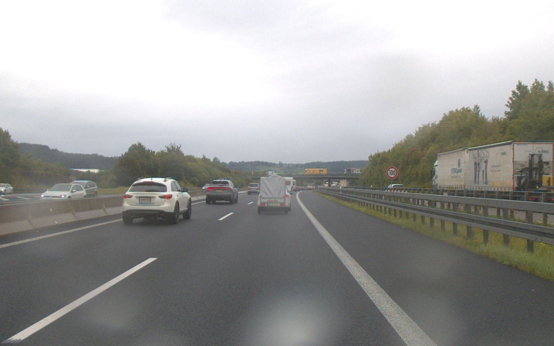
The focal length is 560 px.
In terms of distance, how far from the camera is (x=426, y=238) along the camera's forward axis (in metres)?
15.9

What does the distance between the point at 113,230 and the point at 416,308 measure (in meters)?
13.2

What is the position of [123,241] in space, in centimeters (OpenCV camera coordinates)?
(-391, 167, 1435)

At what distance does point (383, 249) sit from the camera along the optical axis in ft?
42.7

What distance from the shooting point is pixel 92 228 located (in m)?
18.4

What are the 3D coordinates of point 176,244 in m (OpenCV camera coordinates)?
(-2.51, 1.70, 14.08)

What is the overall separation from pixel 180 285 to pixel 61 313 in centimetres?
211

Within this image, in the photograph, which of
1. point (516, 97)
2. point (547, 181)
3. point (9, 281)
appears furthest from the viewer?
point (516, 97)

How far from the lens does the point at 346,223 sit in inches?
863

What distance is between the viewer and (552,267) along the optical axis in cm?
954

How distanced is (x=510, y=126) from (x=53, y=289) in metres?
58.7

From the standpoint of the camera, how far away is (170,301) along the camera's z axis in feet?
23.9

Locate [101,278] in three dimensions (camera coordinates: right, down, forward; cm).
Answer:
(-280, 160, 898)

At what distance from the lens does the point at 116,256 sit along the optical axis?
38.1ft

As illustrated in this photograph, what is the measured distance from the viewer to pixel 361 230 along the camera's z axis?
18541 mm

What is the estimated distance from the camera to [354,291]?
26.3 feet

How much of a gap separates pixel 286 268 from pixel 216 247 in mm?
3775

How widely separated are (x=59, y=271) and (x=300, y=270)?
4103 mm

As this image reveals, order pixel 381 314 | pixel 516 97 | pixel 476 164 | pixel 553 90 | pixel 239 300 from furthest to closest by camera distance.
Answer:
pixel 516 97, pixel 553 90, pixel 476 164, pixel 239 300, pixel 381 314

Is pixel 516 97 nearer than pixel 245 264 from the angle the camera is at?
No

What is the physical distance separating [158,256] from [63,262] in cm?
181

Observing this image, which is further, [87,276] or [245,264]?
[245,264]

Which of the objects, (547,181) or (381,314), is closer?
(381,314)
